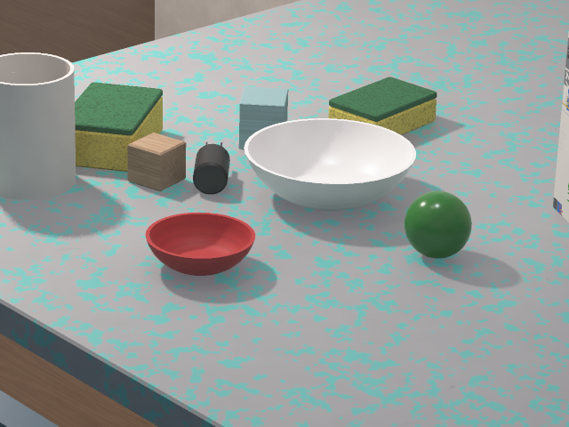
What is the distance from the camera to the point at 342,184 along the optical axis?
1626 millimetres

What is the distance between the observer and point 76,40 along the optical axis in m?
4.501

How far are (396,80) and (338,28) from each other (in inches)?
9.41

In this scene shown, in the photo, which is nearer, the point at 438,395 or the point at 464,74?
the point at 438,395

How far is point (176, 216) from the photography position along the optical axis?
5.235 ft

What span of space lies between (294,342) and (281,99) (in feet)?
1.252

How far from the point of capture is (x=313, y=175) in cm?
173.3

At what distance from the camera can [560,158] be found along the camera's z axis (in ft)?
5.486

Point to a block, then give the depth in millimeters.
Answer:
[260, 110], 1778 millimeters

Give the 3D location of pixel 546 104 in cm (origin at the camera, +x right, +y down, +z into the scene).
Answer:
(24.8, -10.3, 191.8)

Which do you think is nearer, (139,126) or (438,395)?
(438,395)

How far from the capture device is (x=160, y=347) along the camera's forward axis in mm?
1450

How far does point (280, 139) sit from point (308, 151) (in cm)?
2.7

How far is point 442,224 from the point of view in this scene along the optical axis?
156.7 centimetres

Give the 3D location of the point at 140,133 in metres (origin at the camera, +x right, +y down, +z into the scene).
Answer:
(-0.124, -0.069, 1.750)

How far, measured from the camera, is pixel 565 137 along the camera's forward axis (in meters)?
1.658

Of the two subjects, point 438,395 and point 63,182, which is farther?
point 63,182

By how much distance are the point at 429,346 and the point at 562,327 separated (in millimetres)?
106

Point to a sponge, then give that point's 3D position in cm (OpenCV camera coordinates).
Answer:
[387, 105], at (9.2, -9.7, 182.1)
